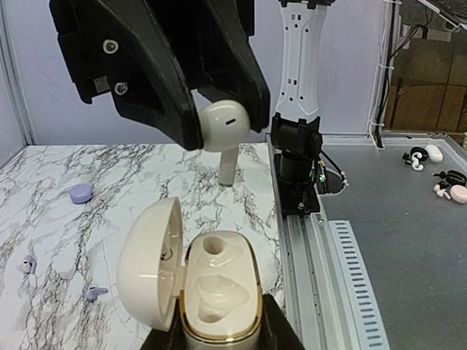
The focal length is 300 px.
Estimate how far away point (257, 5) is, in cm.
63.2
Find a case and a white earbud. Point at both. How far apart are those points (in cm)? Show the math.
Case: pixel (222, 289), depth ≈ 7.9 cm
White earbud: pixel (223, 126), depth ≈ 8.8 cm
Gap in the image plane ≈ 4.6 cm
Depth gap = 8.8 - 7.9 = 0.9 cm
Total distance = √(gap in the image plane² + depth gap²) = √(4.6² + 0.9²) = 4.7 cm
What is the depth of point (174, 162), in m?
0.673
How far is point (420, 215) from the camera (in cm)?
47.2
